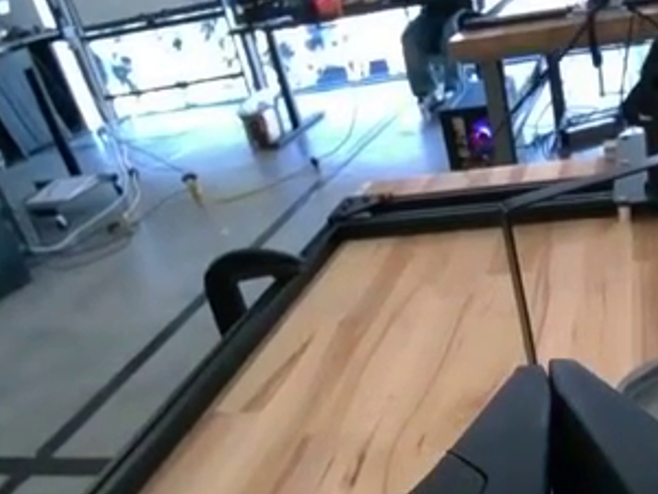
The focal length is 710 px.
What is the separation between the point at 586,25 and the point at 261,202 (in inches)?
88.53

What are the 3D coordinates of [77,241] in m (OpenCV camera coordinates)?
(-1.226, -0.022, 3.874)

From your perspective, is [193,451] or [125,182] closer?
[193,451]

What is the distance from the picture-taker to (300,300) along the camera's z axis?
27.53 inches

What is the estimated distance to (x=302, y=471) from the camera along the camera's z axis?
1.539 feet

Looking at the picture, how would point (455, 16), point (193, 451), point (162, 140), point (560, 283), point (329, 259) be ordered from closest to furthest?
point (193, 451)
point (560, 283)
point (329, 259)
point (455, 16)
point (162, 140)

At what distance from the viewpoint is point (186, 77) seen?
4543mm

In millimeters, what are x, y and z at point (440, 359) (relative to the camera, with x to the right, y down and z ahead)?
(86, 87, 538)

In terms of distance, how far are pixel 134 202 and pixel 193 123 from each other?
1.13m

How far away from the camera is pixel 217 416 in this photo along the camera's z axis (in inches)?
22.01

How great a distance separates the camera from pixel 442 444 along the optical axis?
450 mm

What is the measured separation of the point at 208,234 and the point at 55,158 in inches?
58.64

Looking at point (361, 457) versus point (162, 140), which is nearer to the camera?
point (361, 457)

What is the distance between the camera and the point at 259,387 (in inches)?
22.75

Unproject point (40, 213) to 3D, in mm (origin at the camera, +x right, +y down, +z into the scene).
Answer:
(-1425, -166, 3956)

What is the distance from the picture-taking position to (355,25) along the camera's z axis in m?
4.14

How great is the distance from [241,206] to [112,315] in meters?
1.00

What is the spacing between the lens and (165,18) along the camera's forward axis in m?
4.30

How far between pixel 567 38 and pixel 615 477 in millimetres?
1842

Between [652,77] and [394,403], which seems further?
[652,77]

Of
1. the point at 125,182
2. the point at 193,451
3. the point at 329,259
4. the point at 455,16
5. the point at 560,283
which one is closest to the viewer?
the point at 193,451

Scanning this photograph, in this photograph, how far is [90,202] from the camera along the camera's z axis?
4.08 meters

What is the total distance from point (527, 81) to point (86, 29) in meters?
2.77
